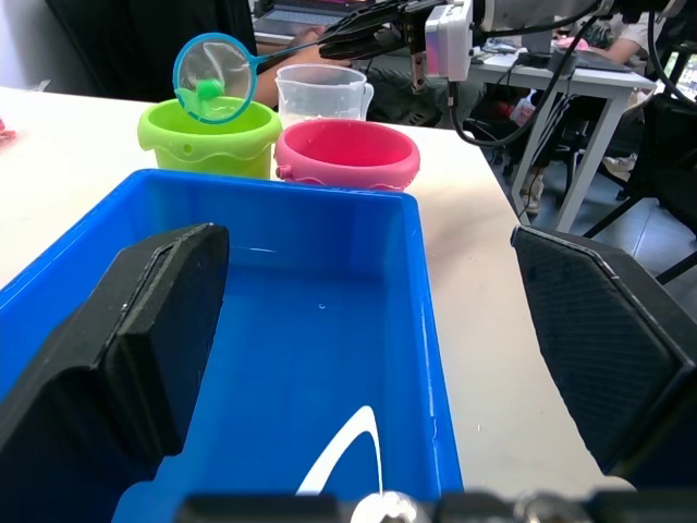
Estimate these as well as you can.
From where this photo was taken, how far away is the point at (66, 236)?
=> 0.224 m.
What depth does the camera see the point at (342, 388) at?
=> 0.238 m.
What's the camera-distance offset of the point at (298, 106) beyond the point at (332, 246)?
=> 0.087 m.
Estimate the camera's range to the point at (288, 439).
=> 0.208 m.
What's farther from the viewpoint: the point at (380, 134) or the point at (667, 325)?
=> The point at (380, 134).
